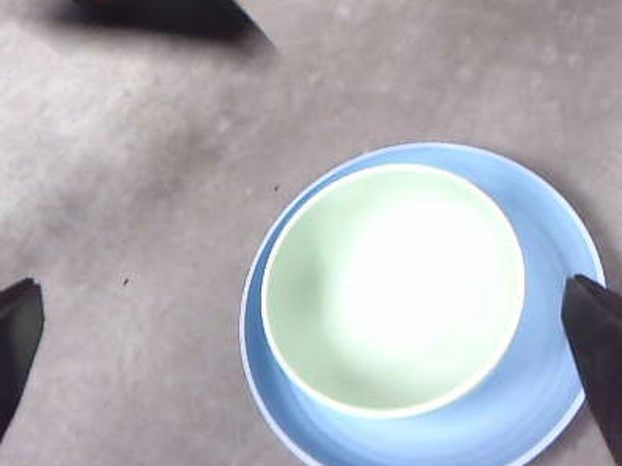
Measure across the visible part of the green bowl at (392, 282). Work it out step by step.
Actual span ~ 13.5 cm
Edges: (262, 291), (523, 291)
Span in pixels = 523 - 262 = 261 px
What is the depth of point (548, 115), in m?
0.457
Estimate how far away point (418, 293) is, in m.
0.413
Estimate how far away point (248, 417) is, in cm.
40.6
